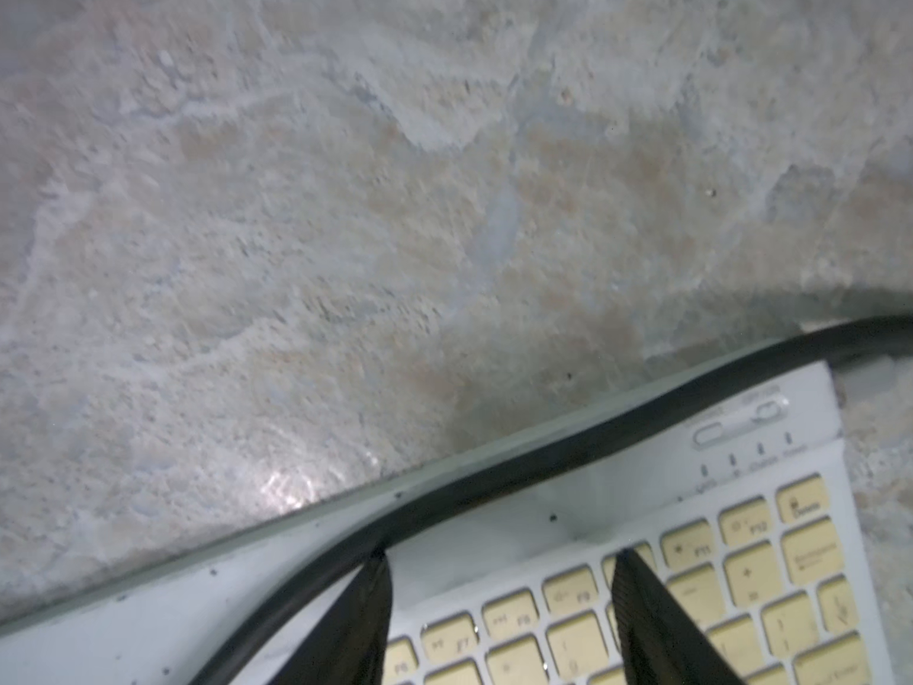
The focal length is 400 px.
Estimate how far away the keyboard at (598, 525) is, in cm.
11.8
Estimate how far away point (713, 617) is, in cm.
11.7
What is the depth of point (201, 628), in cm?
10.7
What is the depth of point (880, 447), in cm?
11.7
